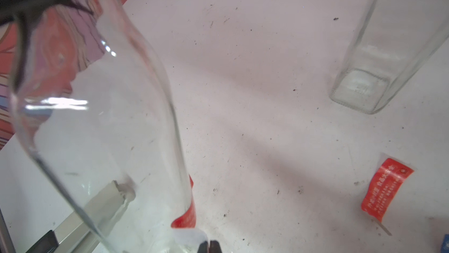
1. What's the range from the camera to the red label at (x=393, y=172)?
It's roughly 0.175 m from the lens.
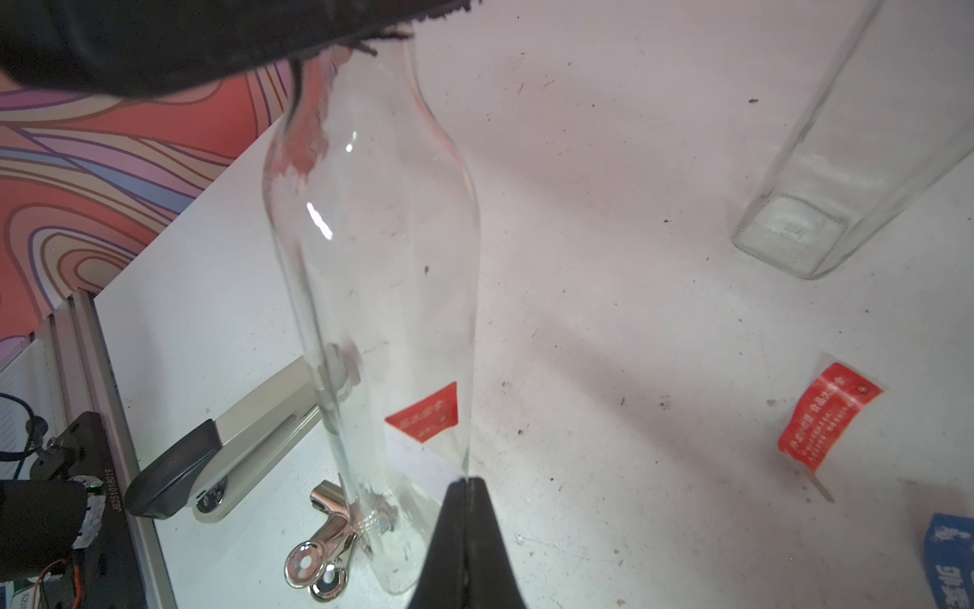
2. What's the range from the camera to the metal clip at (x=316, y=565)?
It's roughly 0.199 m from the lens.
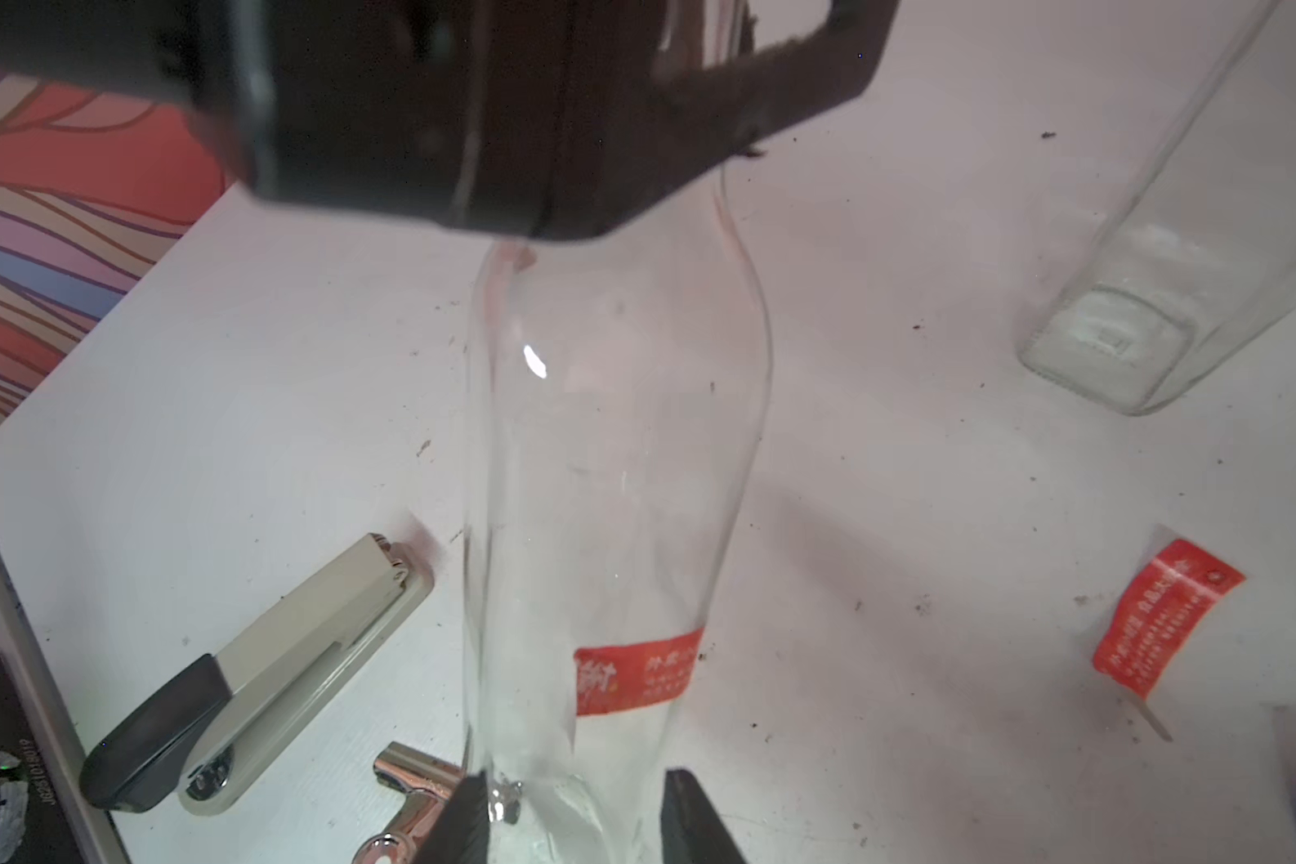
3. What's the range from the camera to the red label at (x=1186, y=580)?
It's roughly 0.197 m from the lens.
